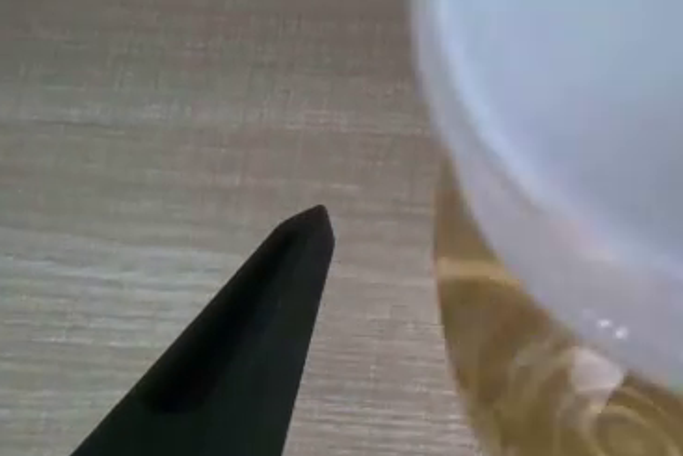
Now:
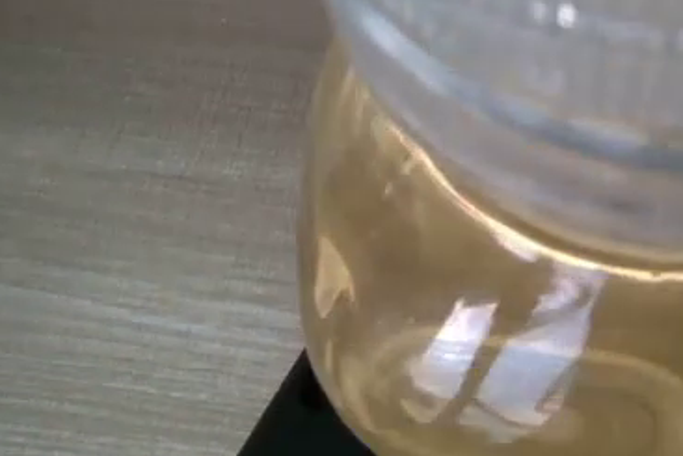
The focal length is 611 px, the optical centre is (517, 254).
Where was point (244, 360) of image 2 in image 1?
[182, 303]
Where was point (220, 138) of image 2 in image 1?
[135, 79]
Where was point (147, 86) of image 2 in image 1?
[50, 28]
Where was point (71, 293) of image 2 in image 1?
out of view
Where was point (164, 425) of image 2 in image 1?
[105, 374]
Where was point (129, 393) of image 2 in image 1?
[64, 346]
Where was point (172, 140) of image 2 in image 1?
[83, 84]
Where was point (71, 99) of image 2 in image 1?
out of view
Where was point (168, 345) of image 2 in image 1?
[100, 295]
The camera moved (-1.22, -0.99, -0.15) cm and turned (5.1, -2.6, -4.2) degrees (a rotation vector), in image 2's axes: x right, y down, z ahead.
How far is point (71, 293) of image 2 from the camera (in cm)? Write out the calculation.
Same point in image 1: out of view, so can't triangulate
Estimated depth ~ 22.5 cm
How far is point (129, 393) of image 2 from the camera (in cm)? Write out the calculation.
Same point in image 1: (64, 346)
Lens distortion: small
With the camera's turn undone = (64, 346) rotated by (-5.1, 2.6, 4.2) degrees = (92, 366)
Parallax in x = 92 - 129 = -37 px
Pixels from centre = 92 - 517 = -425 px
Depth = (focal length * move right - pixels from centre * move ahead) / parallax = (611 * (-1.22) - (-425) * (-0.15)) / (-37) = (-745.42 - 63.75) / (-37) = -809.17 / (-37) = 21.9 cm
